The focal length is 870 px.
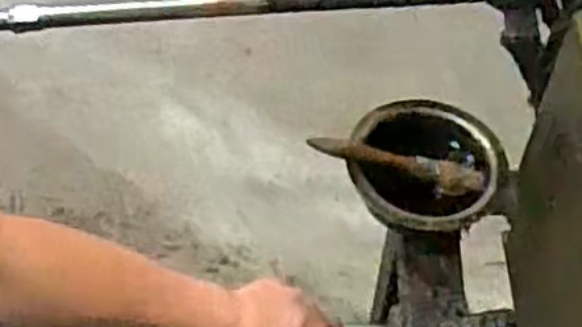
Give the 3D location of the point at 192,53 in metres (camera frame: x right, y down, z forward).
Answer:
(-0.215, -0.241, 1.917)

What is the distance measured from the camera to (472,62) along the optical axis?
1762 millimetres

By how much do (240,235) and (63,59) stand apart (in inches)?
24.09

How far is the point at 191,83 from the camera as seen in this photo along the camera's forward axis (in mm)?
1922

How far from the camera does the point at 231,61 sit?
76.53 inches

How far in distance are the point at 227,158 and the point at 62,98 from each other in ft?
1.448

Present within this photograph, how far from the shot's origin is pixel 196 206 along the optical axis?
1731mm

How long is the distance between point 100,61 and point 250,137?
0.426m

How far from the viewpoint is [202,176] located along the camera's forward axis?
5.734 feet

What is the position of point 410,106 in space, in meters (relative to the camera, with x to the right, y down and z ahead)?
(0.105, -0.051, 0.764)

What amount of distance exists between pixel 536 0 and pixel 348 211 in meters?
1.010

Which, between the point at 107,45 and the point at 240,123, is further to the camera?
the point at 107,45

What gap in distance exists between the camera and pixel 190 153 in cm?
177.3

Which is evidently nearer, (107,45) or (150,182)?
(150,182)

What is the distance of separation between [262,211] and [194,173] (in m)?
0.170

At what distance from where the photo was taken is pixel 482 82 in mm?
1780

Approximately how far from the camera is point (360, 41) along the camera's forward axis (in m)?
1.852

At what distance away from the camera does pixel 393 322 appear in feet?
2.411

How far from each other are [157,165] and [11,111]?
37.7 cm

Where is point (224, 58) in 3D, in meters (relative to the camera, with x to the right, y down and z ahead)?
(-0.146, -0.231, 1.926)

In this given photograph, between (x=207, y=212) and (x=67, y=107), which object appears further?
(x=67, y=107)
